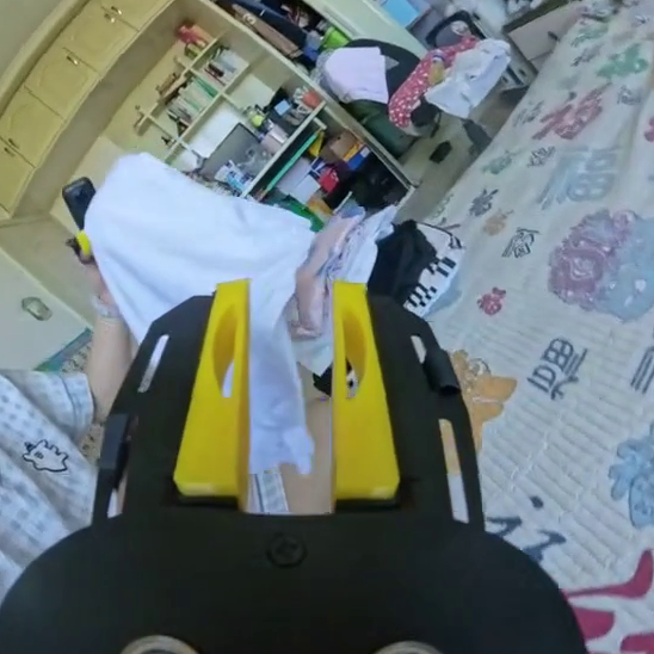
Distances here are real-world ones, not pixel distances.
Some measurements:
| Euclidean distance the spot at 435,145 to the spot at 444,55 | 4 feet. |
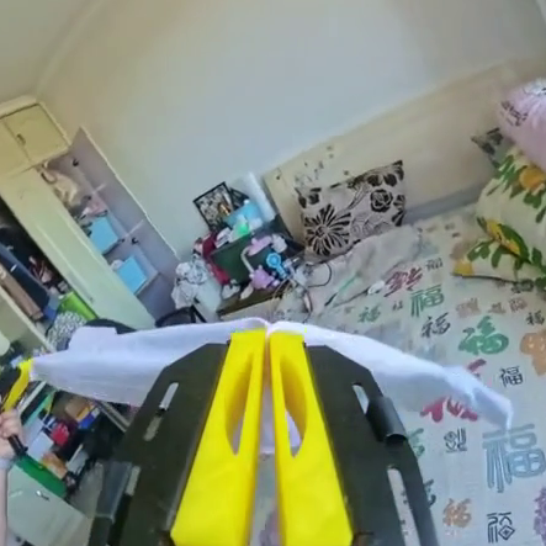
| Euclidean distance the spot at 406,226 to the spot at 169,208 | 7 feet. |
